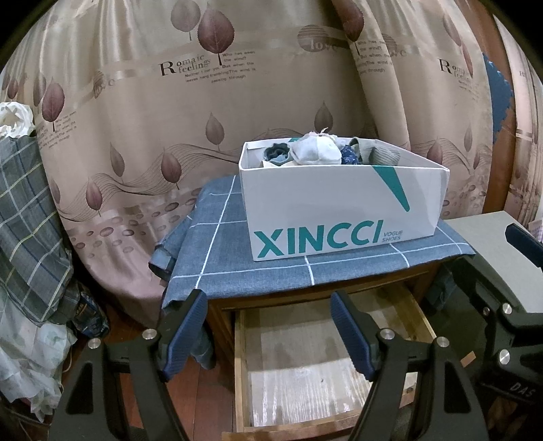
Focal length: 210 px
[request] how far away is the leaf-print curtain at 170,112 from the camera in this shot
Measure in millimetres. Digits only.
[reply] 430
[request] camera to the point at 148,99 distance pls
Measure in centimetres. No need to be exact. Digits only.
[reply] 38
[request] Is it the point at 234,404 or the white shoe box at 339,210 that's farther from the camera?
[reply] point at 234,404
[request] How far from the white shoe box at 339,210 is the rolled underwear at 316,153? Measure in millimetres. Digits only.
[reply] 76
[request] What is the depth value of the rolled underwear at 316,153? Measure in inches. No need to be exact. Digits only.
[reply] 9
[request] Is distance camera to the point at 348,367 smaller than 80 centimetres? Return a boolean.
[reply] true
